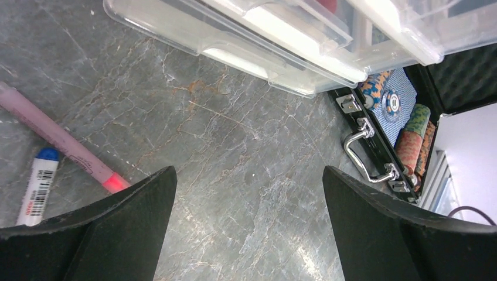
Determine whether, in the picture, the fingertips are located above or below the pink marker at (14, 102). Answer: Below
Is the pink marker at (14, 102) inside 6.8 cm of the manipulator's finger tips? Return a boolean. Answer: False
